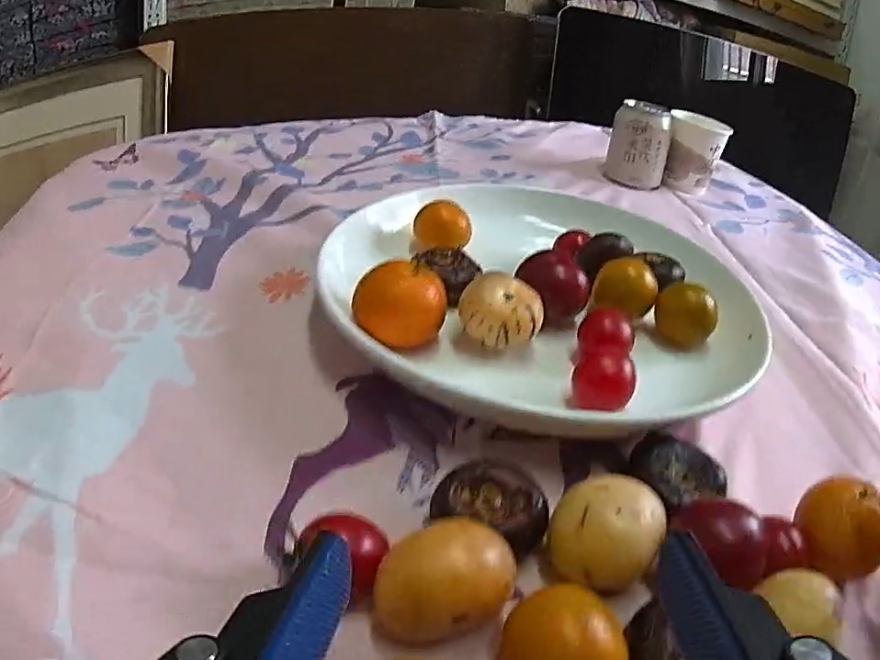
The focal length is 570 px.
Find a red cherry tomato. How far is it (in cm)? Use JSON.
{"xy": [604, 380], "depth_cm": 25.2}
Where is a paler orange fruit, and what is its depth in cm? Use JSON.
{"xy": [564, 650], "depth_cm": 14.5}
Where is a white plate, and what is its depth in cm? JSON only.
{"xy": [702, 376], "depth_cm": 29.1}
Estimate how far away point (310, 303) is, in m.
0.31
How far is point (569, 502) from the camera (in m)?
0.19
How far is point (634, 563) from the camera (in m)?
0.18
